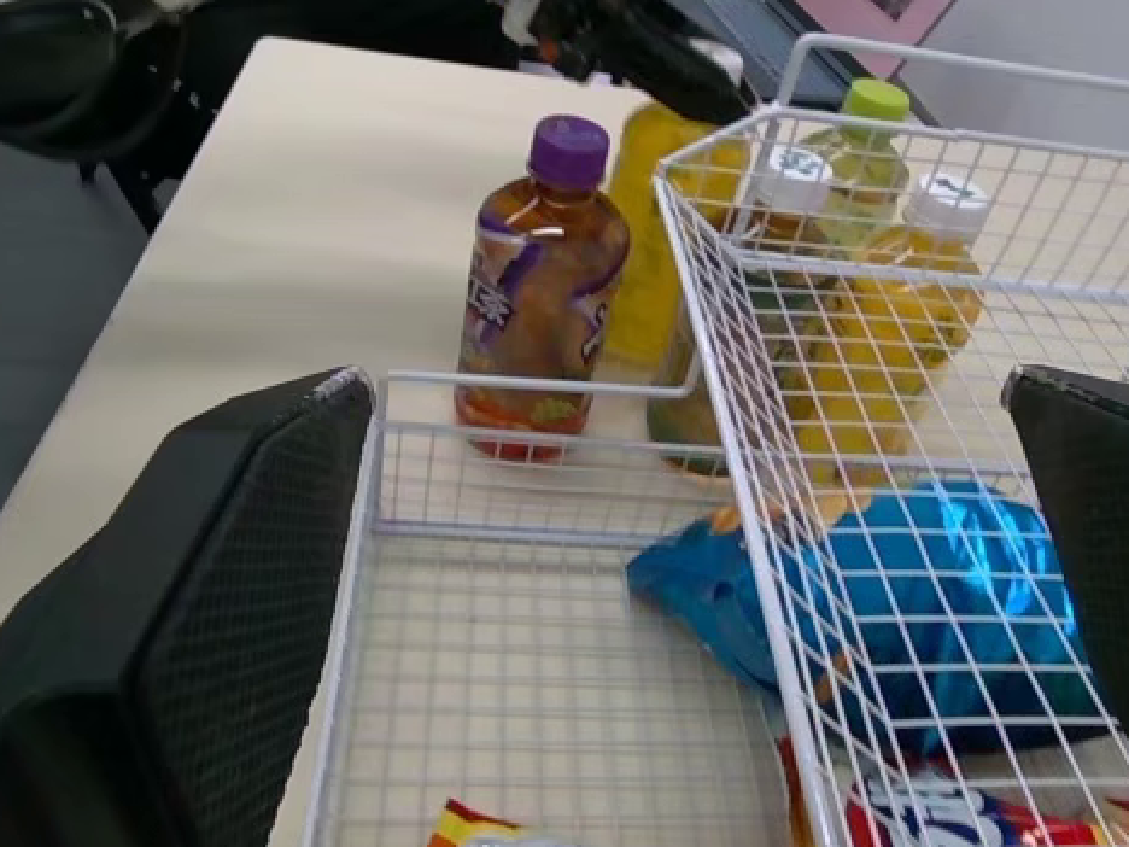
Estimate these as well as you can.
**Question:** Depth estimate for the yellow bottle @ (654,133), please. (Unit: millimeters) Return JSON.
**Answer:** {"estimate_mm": 408}

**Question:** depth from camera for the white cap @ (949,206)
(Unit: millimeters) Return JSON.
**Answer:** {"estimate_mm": 363}

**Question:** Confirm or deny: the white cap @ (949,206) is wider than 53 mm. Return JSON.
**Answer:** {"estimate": false}

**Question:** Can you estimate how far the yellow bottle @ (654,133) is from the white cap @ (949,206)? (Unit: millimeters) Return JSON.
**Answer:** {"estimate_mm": 126}

